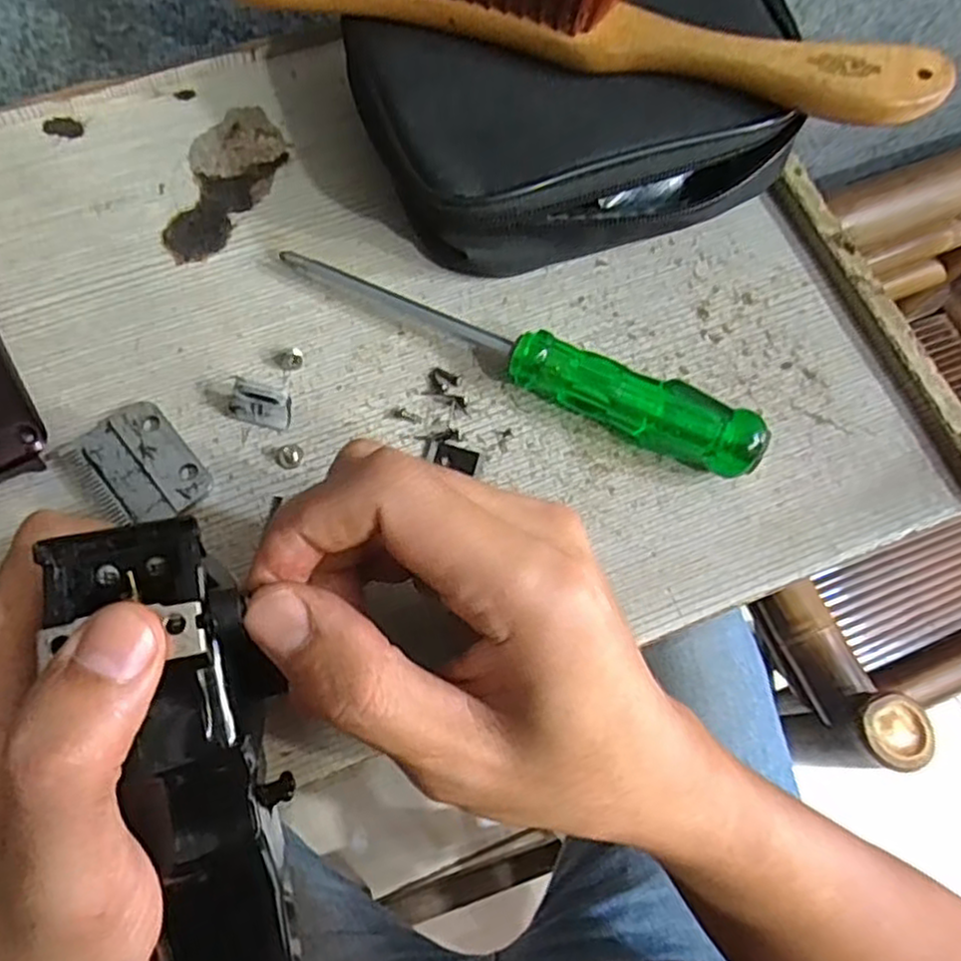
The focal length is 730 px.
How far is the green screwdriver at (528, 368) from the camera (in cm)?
27.2
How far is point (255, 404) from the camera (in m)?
0.263
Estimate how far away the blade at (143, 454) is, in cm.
26.5
